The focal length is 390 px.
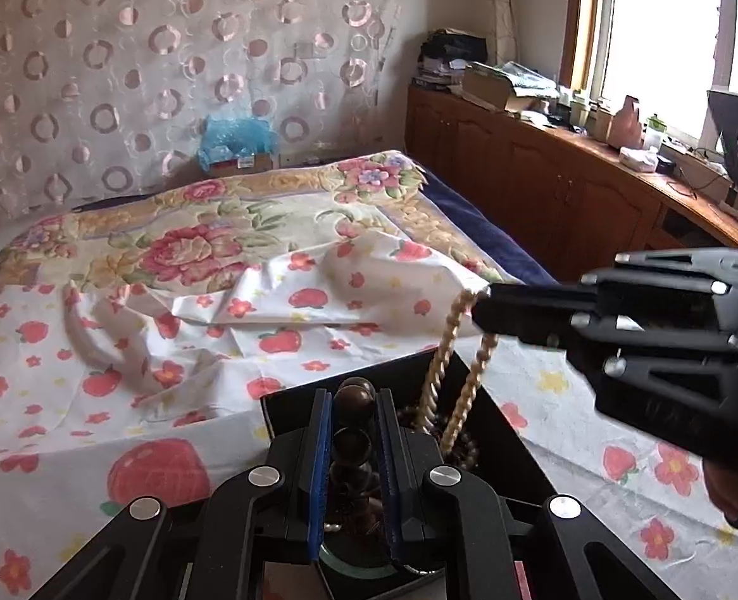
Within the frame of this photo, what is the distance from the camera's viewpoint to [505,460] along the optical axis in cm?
20.8

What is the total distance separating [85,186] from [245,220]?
46.14 inches

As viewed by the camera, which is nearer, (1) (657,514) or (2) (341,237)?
(1) (657,514)

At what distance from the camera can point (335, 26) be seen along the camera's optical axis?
1567mm

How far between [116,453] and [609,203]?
4.708ft

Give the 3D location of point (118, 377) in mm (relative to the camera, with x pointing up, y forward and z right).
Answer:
(-135, 572, -438)

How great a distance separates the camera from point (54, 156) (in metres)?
1.298

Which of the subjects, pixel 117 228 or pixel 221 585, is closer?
pixel 221 585

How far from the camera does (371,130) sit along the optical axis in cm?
200.6

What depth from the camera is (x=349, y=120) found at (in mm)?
1909

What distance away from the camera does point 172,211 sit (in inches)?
41.27

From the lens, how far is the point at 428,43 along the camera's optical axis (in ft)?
5.820

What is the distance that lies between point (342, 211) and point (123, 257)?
0.630 meters

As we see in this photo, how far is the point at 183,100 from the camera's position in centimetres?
150.6

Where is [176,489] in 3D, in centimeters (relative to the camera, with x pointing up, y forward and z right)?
(-12.3, 20.9, -12.4)

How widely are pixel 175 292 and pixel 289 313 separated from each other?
0.269 meters

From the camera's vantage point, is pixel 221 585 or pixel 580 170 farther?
pixel 580 170
